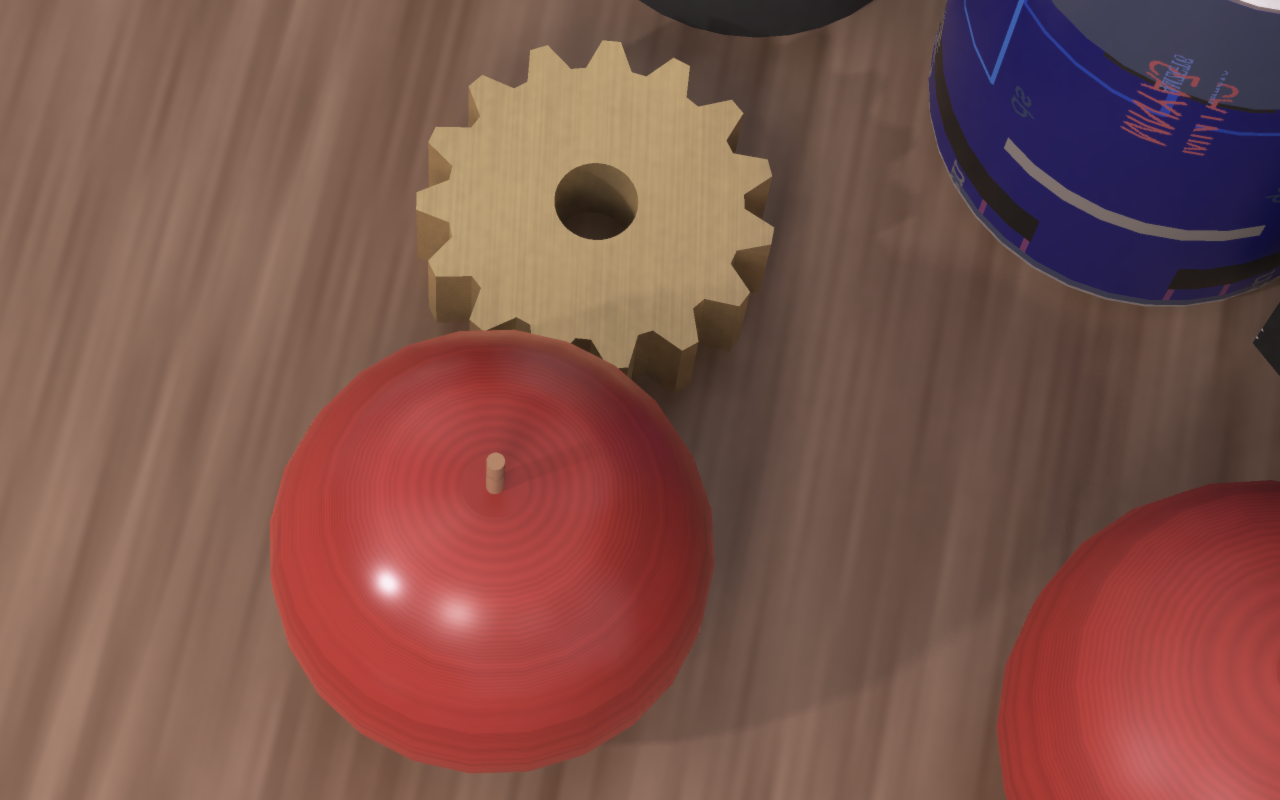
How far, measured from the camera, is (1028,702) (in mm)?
435

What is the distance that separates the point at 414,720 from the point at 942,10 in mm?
166

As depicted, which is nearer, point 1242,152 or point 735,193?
point 1242,152

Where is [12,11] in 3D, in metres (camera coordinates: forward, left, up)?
(0.514, 0.104, 0.065)

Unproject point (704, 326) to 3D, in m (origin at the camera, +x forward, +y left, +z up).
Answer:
(0.493, -0.010, 0.012)

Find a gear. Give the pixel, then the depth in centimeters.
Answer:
[614, 172], 49.1 centimeters

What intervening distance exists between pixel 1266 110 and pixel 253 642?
17.3 cm

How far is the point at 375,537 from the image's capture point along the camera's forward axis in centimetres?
42.7

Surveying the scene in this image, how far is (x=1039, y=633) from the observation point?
1.439ft

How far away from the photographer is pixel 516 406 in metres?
0.433

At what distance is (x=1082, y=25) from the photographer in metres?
0.435

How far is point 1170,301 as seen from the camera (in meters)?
0.501

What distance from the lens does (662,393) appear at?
19.57 inches

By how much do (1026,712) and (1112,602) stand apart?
0.021m

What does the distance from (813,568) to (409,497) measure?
0.283ft

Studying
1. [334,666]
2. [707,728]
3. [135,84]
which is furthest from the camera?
[135,84]

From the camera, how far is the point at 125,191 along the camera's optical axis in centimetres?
50.4

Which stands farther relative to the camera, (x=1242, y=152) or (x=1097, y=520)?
(x=1097, y=520)
